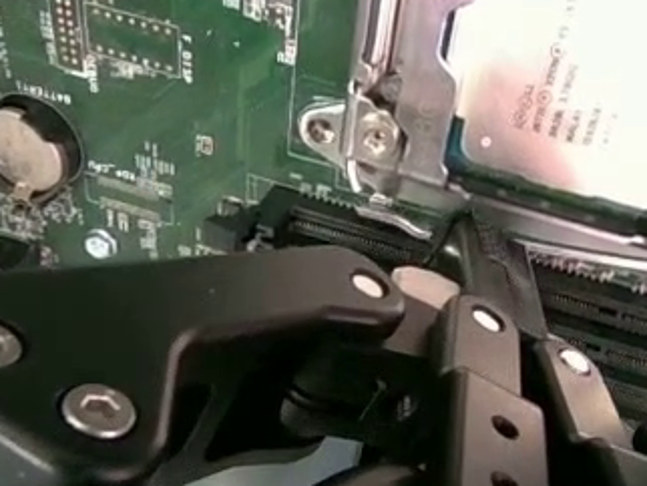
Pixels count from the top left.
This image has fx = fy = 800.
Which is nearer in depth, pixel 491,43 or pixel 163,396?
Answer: Pixel 163,396.
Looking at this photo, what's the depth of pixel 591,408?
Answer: Approximately 11.2 cm.
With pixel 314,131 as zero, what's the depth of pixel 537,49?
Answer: Approximately -3.4 cm.
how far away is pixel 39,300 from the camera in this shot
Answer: Approximately 8.5 cm.
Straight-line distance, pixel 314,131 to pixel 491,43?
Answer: Approximately 4.4 cm.
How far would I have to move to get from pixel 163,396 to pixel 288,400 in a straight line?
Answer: Approximately 3.4 cm.
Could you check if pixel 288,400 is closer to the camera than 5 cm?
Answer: No.
